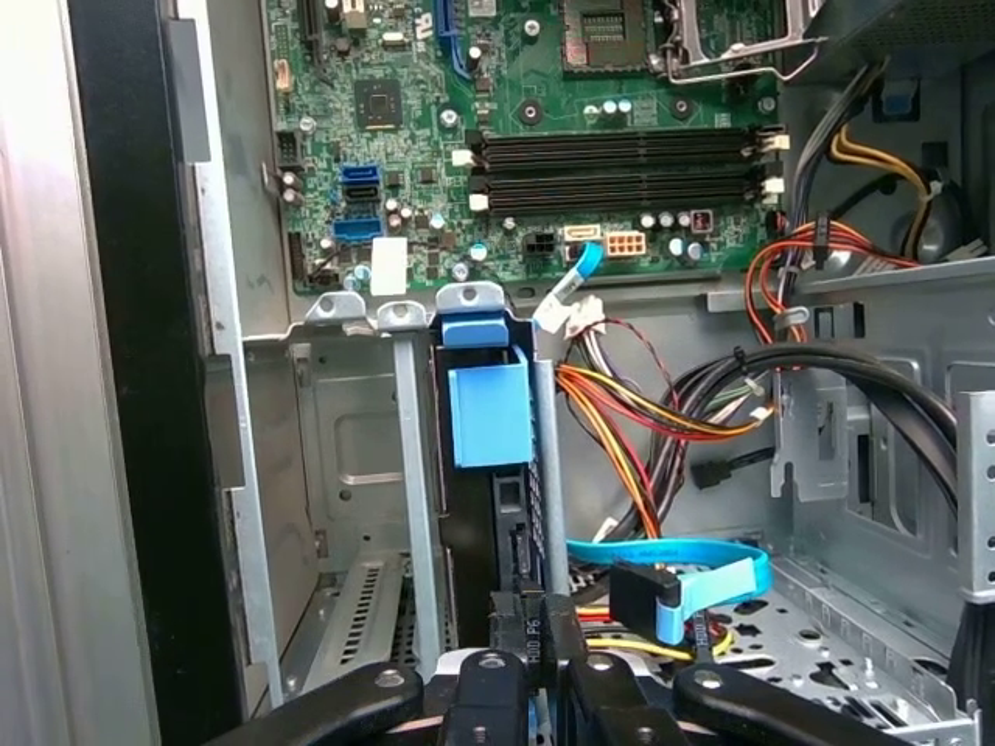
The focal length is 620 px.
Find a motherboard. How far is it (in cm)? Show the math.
Location: (464, 139)
Opposite edges: (275, 147), (784, 147)
Apparent size = 784 − 275 = 509 px
Real size ≈ 24.0 cm
Distance from the camera = focal length × real size ÷ apparent size = 620 × 24.0 ÷ 509 = 29.2 cm
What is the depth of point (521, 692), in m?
0.100
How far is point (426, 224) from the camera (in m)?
0.295
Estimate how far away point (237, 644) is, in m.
0.146
